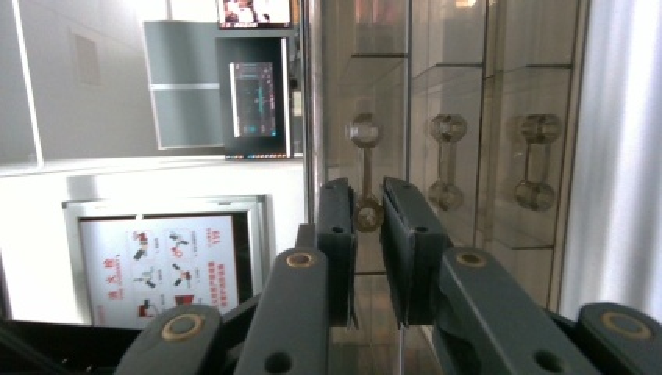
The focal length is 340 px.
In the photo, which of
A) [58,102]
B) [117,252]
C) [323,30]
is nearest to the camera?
[323,30]

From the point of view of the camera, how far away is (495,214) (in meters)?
0.134

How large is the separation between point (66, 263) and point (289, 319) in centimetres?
180.5

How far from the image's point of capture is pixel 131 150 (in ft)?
6.785

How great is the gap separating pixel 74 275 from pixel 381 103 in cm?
177.4

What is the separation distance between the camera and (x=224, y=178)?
53.64 inches

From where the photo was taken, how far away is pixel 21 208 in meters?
1.403

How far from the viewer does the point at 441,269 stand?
0.074 m

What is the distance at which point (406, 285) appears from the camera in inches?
3.15

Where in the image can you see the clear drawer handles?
(364, 171)

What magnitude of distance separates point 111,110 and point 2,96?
49.1cm

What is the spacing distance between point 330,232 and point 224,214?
4.523 feet

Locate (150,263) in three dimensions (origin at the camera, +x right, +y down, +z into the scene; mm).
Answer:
(-763, 318, 1421)

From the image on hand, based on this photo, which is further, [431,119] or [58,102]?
[58,102]

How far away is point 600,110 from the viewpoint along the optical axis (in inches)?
4.76

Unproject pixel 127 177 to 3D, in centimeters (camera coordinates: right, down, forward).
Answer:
(-82.8, -4.3, 136.5)

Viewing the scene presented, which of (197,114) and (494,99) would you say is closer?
(494,99)

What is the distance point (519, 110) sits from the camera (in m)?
0.127
